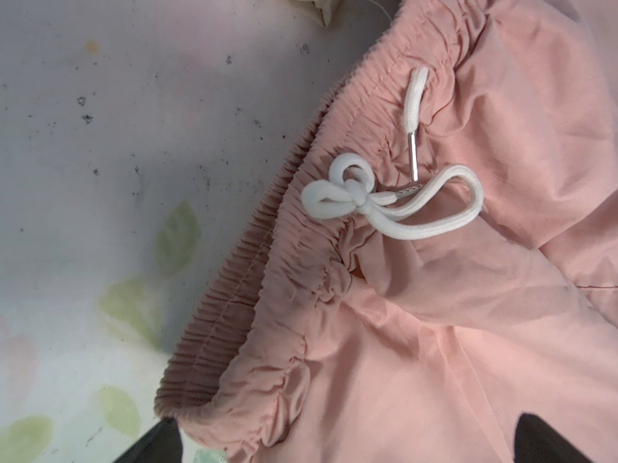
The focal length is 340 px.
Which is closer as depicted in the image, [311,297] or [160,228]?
[311,297]

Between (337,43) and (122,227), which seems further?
(337,43)

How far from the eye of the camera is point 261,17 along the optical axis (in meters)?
0.162

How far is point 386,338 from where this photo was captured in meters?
0.163

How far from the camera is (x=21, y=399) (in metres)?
0.145

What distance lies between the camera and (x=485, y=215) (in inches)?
6.41

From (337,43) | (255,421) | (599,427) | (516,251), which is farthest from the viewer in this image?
(599,427)

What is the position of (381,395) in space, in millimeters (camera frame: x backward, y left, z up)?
(-158, -35, -73)

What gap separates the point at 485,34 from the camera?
0.418ft

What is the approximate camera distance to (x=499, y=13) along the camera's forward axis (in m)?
0.134

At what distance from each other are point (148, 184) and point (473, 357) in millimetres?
187

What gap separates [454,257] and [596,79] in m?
0.102

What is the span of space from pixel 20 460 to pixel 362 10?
238 millimetres

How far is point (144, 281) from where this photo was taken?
0.506 feet

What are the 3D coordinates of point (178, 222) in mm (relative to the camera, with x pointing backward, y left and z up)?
(-157, 56, 3)

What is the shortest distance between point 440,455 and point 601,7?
301 mm

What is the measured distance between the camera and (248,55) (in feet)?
0.528

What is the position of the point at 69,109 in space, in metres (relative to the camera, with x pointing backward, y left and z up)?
(-0.145, 0.092, 0.044)

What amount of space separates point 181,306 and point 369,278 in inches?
3.30

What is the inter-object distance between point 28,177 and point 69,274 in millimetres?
37

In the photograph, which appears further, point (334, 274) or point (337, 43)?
point (337, 43)

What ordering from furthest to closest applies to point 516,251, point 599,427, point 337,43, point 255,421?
point 599,427
point 337,43
point 516,251
point 255,421

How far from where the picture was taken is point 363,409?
0.497 feet
